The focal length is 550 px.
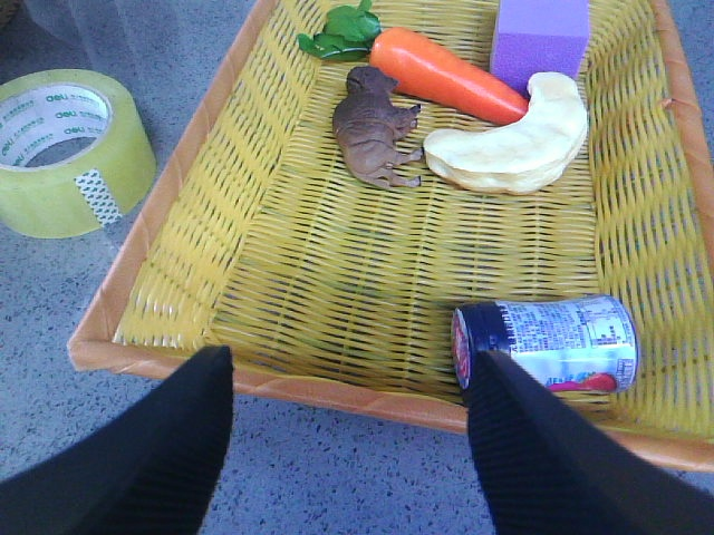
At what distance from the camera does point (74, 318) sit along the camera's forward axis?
1.053ft

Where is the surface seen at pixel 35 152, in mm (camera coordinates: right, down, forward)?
(-228, -73, 397)

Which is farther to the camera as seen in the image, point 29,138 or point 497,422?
point 29,138

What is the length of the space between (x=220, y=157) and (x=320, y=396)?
16.4 cm

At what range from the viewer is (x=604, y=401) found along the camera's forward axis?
0.28 m

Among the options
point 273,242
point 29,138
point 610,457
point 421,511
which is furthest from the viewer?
point 29,138

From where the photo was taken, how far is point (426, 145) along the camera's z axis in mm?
363

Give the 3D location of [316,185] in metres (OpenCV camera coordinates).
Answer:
(-0.025, -0.046, 0.367)

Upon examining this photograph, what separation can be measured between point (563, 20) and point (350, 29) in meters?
0.15

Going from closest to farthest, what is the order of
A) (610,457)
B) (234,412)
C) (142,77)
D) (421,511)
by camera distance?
(610,457) → (421,511) → (234,412) → (142,77)

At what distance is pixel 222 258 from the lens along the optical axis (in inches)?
12.39

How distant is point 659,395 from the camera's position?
0.852 ft

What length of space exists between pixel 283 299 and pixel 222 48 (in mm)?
257

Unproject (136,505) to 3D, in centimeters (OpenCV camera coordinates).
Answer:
(-2.6, 3.0, 6.7)

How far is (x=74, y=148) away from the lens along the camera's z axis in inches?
15.85

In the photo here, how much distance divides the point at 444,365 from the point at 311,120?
0.20 meters

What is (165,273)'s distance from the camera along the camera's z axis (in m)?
0.27

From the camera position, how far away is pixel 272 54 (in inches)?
14.78

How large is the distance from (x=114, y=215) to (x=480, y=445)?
0.32 metres

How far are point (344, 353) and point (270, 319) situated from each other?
4.6 centimetres

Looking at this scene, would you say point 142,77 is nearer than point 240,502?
No

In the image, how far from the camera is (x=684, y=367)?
0.26 m

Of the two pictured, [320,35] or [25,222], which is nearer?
[25,222]
